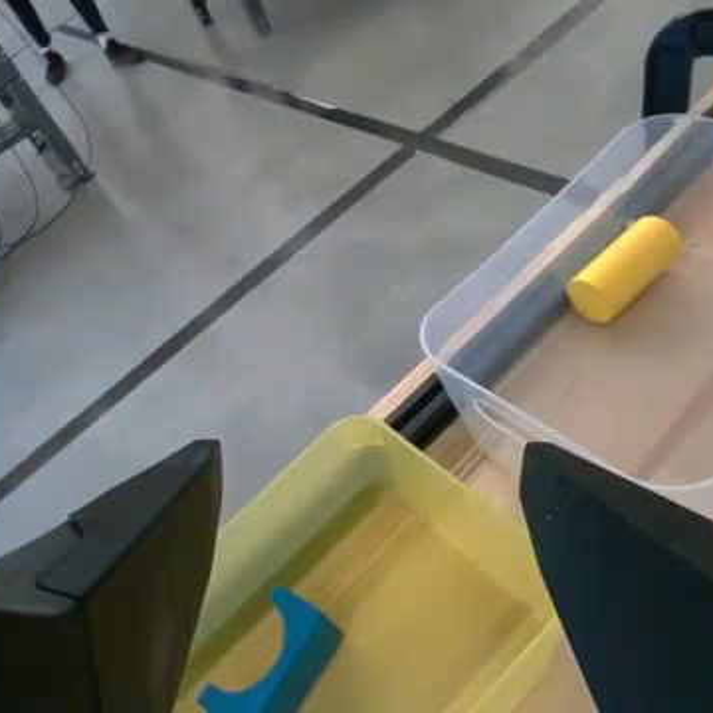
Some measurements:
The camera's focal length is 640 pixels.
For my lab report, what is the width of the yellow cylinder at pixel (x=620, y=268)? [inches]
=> About 1.2 in
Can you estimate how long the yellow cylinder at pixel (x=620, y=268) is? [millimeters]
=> About 69 mm
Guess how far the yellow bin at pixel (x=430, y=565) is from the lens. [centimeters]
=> About 30.8 cm
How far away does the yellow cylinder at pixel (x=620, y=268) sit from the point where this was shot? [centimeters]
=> About 34.8 cm
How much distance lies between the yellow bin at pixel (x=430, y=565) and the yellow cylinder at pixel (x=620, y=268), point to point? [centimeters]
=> About 19.0 cm
